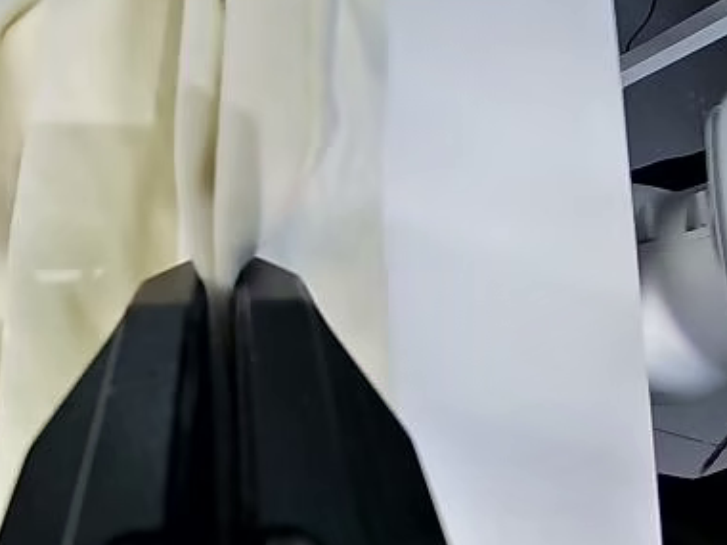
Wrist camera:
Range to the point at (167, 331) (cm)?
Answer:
6.7 cm from the camera.
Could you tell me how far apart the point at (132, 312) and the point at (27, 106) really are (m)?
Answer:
I'd say 0.129 m.
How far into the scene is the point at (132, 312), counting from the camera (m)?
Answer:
Roughly 0.069 m from the viewpoint.
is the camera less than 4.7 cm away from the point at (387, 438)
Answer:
Nope.
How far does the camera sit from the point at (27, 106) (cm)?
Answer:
I'd say 16.0 cm.
